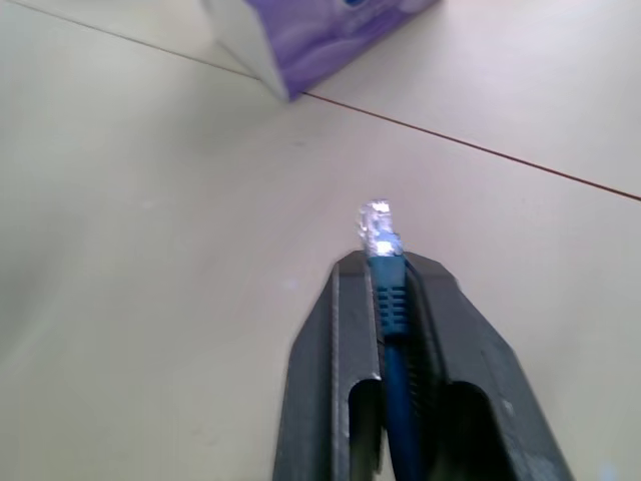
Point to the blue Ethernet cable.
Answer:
[389, 301]

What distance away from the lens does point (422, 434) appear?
6.4cm

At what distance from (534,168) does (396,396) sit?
0.515 feet

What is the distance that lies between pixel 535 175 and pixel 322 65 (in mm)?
133

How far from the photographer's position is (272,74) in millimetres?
227

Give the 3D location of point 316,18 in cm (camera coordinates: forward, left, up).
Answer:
(21.3, -0.1, 12.0)

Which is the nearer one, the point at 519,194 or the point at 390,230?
the point at 390,230

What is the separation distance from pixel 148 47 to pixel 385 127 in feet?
0.649

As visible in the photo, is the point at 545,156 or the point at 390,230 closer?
the point at 390,230

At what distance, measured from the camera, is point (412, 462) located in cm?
6.3

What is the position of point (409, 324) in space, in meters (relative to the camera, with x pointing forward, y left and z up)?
(0.076, -0.018, -0.016)

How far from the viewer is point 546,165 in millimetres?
184

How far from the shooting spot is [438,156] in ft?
0.645

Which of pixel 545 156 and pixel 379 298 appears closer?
pixel 379 298

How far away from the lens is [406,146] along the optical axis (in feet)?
0.669

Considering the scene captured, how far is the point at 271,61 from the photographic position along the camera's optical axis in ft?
0.707

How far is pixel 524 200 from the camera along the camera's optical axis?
0.176 meters
